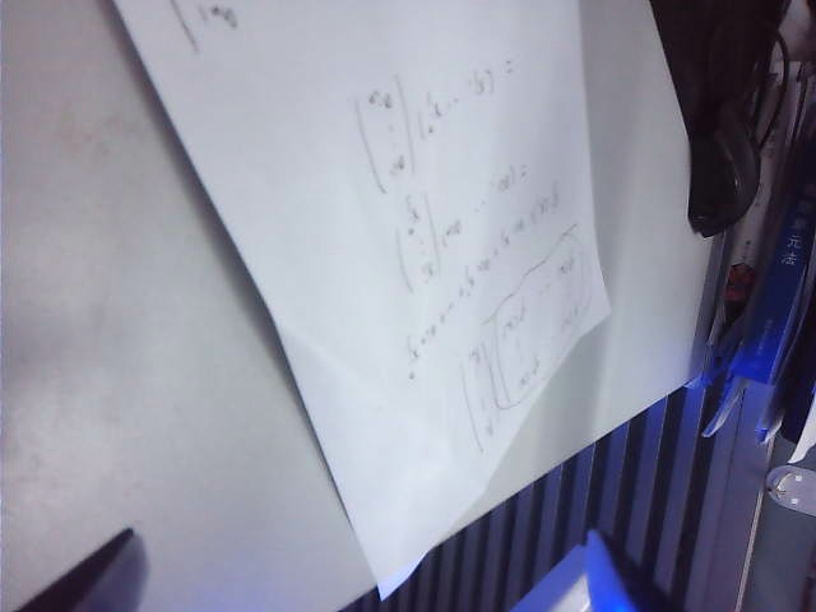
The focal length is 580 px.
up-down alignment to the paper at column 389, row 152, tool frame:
3.4 cm up.
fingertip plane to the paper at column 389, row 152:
11.9 cm.
